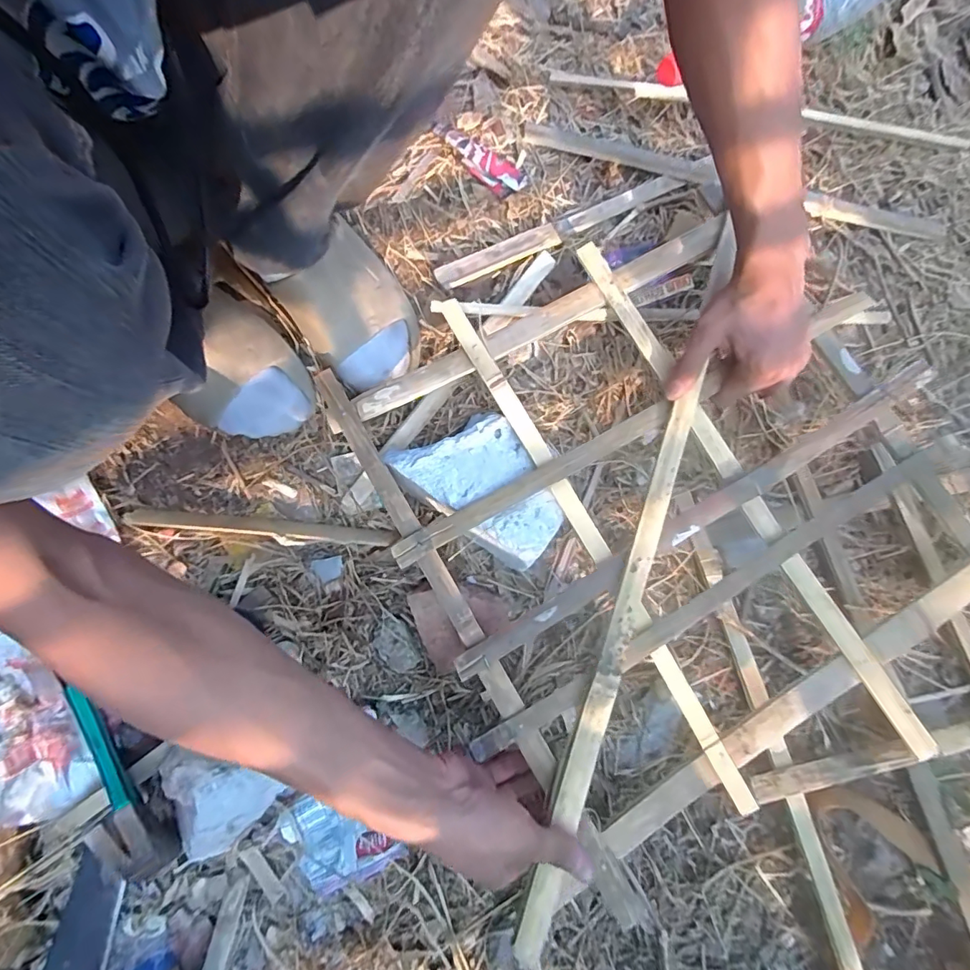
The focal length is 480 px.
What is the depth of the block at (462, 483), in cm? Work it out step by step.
Opposite edges: (387, 454), (533, 565)
Actual size ≈ 17.4 cm
Size in the image = √((533 − 387)² + (565 − 454)²) = 183 px
Distance from the camera = focal length × actual size / size in the image = 480 × 17.4 / 183 = 45.6 cm
